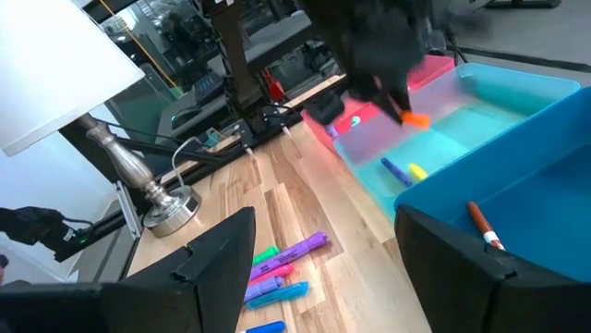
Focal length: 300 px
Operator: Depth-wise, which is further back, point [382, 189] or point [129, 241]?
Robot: Point [129, 241]
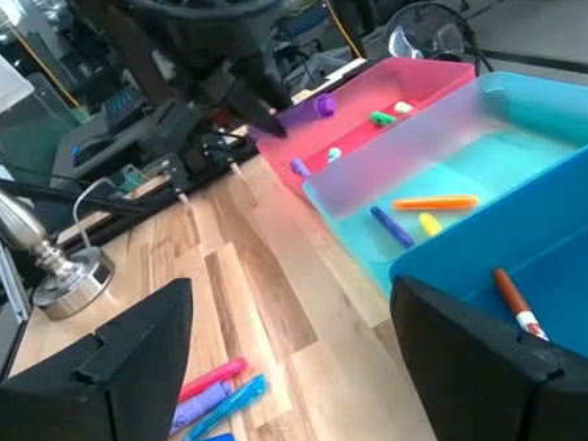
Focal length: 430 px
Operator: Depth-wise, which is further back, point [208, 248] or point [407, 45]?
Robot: Point [407, 45]
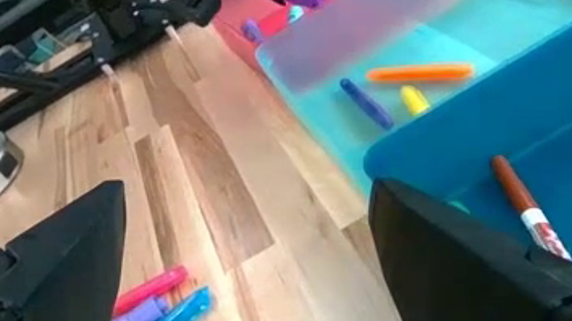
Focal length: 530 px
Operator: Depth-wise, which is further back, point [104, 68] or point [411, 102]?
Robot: Point [104, 68]
